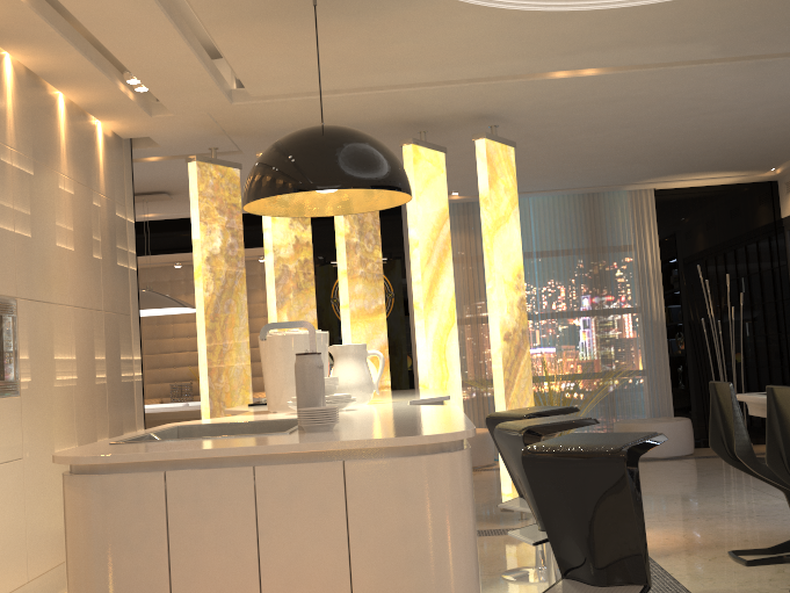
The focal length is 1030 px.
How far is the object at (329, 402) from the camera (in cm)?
387.4
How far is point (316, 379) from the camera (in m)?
2.891
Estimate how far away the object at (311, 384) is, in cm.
282.0
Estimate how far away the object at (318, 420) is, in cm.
272.7
